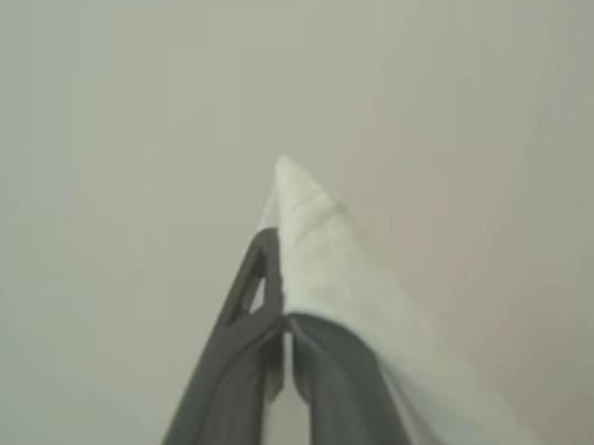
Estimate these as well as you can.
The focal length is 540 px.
**Question:** What's the distance to the point at 477,28 from the camera position (mm)? Roughly is fine. Write numbers in words.
**Answer:** Four hundred nine millimetres.

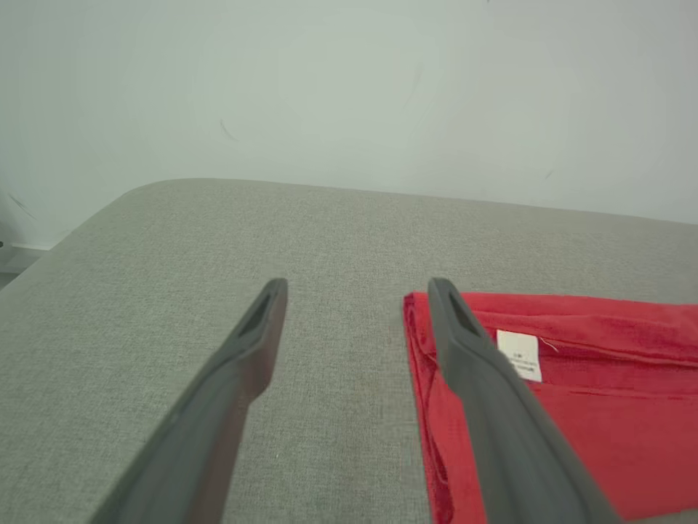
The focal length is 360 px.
**Question:** What's the distance to the point at 128,271 from the camera position (mm)? Roughly is fine. Write numbers in words.
**Answer:** Three hundred six millimetres.

